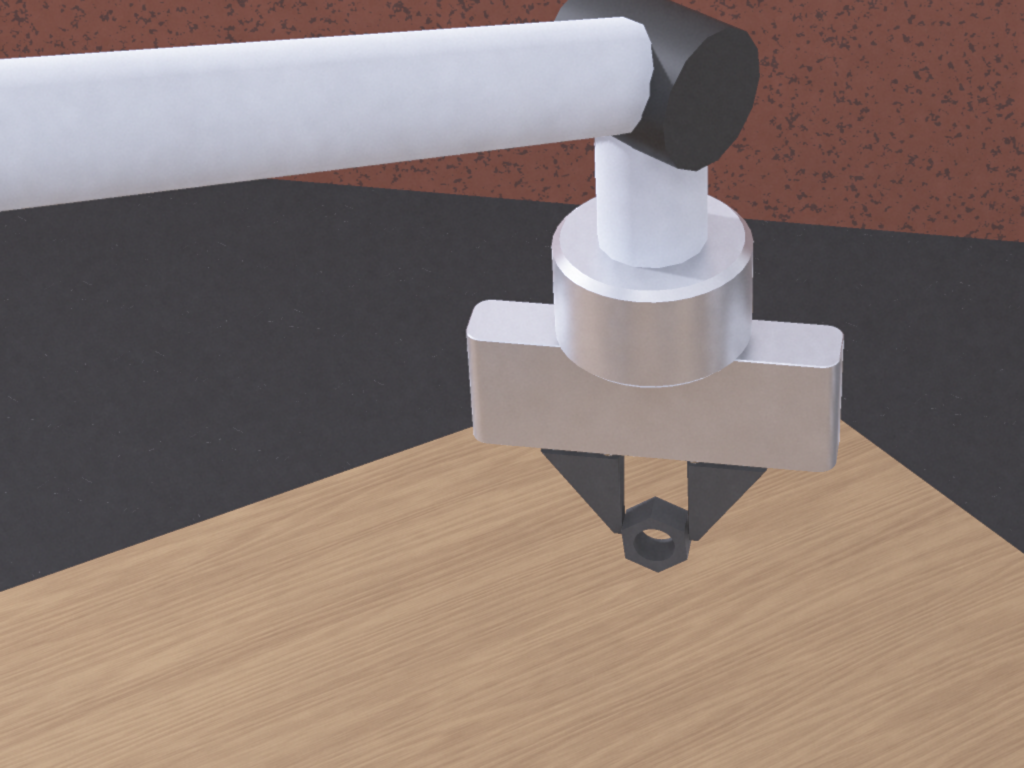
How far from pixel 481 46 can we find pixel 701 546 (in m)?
0.669

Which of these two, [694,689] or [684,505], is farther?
[684,505]

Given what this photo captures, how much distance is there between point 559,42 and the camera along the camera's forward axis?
0.837 metres

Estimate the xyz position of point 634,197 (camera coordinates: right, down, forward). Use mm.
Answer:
(44, -67, 907)

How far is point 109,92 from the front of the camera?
688 millimetres

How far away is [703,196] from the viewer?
0.921 meters

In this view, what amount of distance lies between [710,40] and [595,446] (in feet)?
0.629

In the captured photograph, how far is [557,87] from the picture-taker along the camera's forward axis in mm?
829

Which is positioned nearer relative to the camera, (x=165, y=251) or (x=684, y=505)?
(x=684, y=505)

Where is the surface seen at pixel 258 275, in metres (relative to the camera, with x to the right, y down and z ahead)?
(-0.297, -0.127, 2.974)

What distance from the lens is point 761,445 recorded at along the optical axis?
3.197 ft

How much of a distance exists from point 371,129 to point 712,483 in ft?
0.943

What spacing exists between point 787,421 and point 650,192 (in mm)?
116

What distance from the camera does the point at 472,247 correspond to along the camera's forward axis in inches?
119.96

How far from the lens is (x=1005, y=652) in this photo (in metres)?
1.366

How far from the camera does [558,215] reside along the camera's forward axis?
3120 mm
